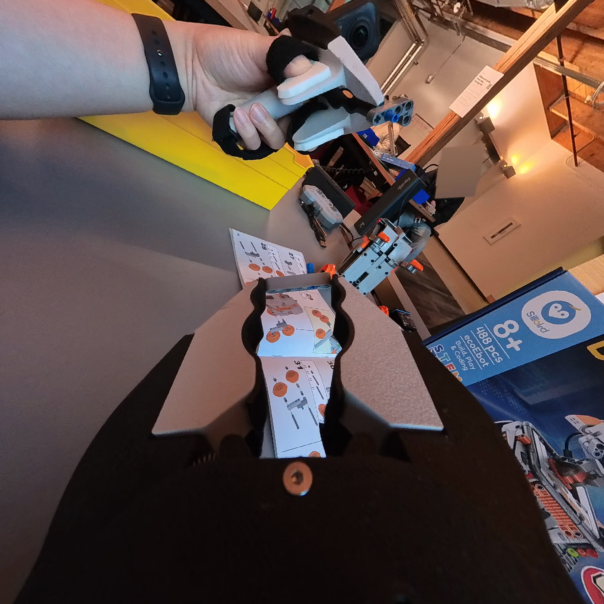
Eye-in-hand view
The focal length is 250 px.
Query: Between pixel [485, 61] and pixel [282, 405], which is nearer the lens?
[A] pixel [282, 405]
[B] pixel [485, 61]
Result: A
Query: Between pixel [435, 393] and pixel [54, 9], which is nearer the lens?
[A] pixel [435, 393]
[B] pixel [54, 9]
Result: A
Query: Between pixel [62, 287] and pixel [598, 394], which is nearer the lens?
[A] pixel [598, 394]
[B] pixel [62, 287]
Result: B
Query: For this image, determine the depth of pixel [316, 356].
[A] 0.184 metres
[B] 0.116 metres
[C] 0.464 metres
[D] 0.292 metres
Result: D
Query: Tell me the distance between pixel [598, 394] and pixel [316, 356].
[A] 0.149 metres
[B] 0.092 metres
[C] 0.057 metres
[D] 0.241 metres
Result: D
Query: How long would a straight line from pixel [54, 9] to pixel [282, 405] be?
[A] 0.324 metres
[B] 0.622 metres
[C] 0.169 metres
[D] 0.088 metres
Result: A
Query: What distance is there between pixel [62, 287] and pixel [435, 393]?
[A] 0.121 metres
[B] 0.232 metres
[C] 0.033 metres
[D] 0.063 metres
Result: B
